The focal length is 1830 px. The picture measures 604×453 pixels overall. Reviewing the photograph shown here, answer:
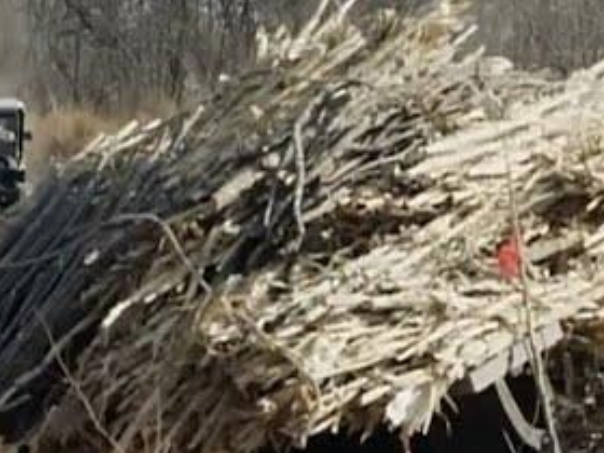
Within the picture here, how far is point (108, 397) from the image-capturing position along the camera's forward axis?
7.26m

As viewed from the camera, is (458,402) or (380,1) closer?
(458,402)

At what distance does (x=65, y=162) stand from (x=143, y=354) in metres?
1.86

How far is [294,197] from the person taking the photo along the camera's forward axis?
744cm

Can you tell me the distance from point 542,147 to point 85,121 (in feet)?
7.21

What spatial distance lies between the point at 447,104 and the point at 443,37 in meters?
0.84

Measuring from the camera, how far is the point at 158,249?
7.60 meters

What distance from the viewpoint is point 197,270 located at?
24.0 ft

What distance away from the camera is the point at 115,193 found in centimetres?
822

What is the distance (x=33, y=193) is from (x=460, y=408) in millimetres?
2569

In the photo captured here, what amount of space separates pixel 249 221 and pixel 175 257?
1.13 ft

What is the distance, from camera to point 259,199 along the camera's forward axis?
7.66 meters

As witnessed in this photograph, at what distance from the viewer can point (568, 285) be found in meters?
7.43

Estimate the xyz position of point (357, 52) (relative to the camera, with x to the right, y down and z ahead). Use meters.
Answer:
(0.25, -0.80, 8.55)

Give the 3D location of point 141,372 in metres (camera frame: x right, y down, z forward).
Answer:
(-0.63, 0.57, 7.17)

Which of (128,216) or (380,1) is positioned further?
(380,1)

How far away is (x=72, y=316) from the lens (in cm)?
771

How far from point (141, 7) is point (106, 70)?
0.33 metres

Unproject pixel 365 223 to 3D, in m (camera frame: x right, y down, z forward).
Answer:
(0.26, -0.01, 7.46)

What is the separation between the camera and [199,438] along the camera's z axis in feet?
23.0
